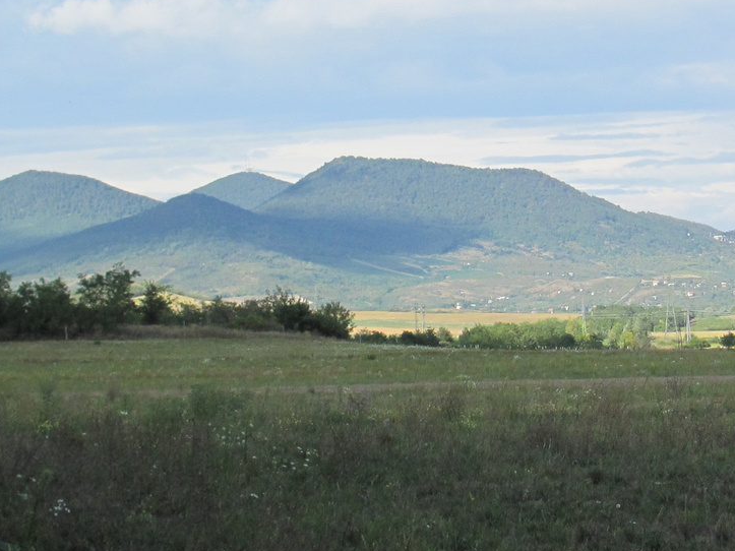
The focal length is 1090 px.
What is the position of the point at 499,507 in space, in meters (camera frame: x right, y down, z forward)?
(1.77, 3.11, 15.06)

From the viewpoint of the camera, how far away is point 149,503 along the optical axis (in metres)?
14.0

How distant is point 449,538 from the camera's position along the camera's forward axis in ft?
45.7

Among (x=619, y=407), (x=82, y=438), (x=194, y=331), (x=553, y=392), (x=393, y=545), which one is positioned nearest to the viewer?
(x=393, y=545)

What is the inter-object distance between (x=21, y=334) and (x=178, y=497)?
5496 cm

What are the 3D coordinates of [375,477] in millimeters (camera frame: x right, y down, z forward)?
(107, 2904, 16128)

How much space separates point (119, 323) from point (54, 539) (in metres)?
62.8

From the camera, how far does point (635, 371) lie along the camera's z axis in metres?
31.4

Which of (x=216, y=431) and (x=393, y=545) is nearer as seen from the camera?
(x=393, y=545)

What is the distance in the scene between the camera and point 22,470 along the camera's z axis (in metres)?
14.5

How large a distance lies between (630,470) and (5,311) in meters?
56.5

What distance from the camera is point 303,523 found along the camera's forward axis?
13889 mm

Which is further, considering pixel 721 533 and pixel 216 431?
pixel 216 431

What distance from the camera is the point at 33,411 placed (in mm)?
18999

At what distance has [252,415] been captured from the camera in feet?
64.9

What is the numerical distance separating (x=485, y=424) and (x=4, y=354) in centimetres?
3489

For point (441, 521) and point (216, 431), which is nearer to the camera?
point (441, 521)

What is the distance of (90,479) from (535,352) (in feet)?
125

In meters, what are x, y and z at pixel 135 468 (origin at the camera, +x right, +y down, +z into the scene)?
(-3.19, 2.62, 15.14)

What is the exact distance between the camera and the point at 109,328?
236ft

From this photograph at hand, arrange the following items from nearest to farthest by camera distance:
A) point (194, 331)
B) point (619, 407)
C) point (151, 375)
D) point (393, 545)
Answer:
point (393, 545), point (619, 407), point (151, 375), point (194, 331)

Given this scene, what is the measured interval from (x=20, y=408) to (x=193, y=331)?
5282cm

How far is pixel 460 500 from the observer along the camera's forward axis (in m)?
15.3
